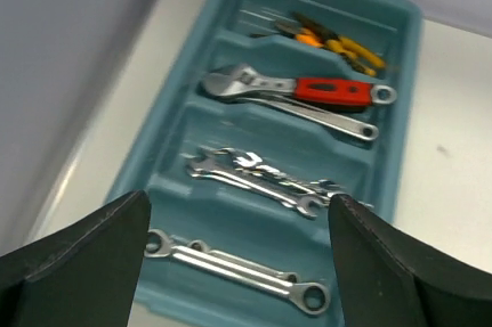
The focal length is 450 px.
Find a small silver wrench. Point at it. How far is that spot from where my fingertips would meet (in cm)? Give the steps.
Where the fingertips would meet: at (239, 201), depth ≈ 14.9 cm
Small silver wrench: at (200, 166), depth ≈ 57.0 cm
Ahead = object depth - fingertip depth = 57.0 - 14.9 = 42.1 cm
Right of the fingertips ≈ -6.5 cm
Down from the fingertips ≈ 0.4 cm
Straight-line distance = √(ahead² + right² + down²) = √(42.1² + (-6.5)² + 0.4²) = 42.6 cm
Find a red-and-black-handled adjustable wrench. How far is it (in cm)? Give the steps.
Location: (231, 81)
Opposite edges: (203, 79), (395, 91)
Span in pixels = √((395 - 203)² + (91 - 79)²) = 192 px
Real span ≈ 25.0 cm
Depth = focal length × real span / span in pixels = 450 × 25.0 / 192 = 58.6 cm
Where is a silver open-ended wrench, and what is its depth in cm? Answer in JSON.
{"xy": [309, 296], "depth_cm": 51.4}
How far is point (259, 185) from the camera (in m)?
0.569
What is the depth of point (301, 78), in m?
0.629
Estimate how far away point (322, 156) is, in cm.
57.3
